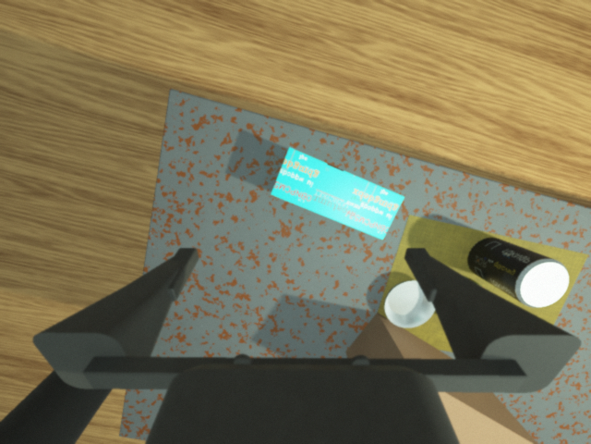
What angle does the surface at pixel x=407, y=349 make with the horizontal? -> Roughly 90 deg.
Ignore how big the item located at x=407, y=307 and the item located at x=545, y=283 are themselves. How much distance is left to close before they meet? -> Roughly 7.8 cm.
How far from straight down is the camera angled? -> Roughly 13 deg.
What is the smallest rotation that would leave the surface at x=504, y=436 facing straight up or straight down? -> Roughly 0 deg.
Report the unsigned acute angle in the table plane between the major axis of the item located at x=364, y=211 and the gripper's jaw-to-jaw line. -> Roughly 23 deg.
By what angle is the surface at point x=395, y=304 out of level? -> Roughly 1 deg.
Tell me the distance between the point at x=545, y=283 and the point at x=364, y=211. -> Roughly 26.5 cm.
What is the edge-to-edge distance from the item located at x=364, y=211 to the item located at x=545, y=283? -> Roughly 17.8 cm.
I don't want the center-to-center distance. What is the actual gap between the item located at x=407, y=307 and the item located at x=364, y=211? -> Roughly 10.4 cm.
